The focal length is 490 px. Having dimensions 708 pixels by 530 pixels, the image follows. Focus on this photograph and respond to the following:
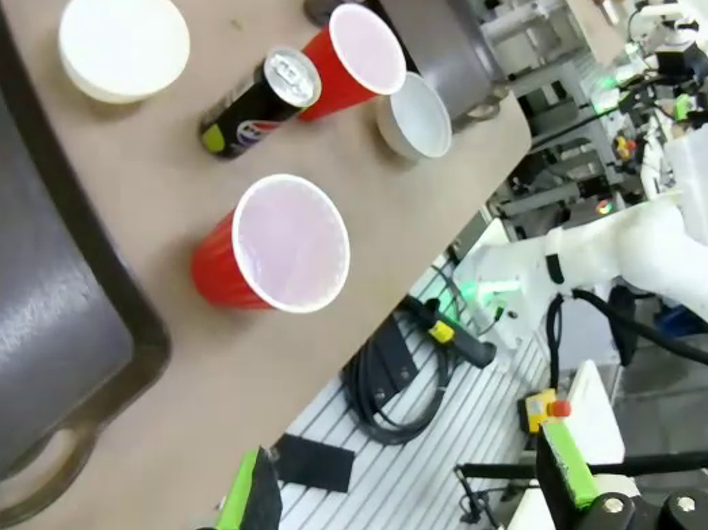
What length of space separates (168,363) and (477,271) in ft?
2.296

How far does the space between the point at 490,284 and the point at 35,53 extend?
0.795 meters

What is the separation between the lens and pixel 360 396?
657mm

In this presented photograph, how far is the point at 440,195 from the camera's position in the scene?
653 mm

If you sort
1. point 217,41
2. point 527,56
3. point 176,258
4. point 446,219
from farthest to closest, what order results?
point 527,56 > point 446,219 > point 217,41 > point 176,258

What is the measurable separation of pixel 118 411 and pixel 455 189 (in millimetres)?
530

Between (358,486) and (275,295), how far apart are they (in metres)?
0.382

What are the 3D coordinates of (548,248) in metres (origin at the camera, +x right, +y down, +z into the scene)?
(0.352, -0.030, 0.843)

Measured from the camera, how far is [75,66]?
0.293 meters

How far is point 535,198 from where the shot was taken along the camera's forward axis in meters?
2.473

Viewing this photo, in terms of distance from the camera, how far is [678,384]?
10.107 feet

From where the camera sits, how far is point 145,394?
33.8cm

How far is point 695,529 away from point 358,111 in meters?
0.556

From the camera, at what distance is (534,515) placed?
0.818m

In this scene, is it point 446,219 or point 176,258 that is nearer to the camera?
point 176,258

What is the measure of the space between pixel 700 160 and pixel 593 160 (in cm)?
56.4

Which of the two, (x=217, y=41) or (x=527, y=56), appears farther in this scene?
(x=527, y=56)

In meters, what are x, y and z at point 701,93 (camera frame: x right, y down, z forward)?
(0.500, -0.249, 0.553)

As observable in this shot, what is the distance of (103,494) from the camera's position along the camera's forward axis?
29.6 cm

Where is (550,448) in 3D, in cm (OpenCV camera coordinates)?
(4.8, 4.6, 11.0)

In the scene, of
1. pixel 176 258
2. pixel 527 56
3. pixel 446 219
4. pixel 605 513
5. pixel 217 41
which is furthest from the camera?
pixel 527 56

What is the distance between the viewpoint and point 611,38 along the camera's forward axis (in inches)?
80.35

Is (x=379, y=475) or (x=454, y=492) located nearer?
(x=379, y=475)
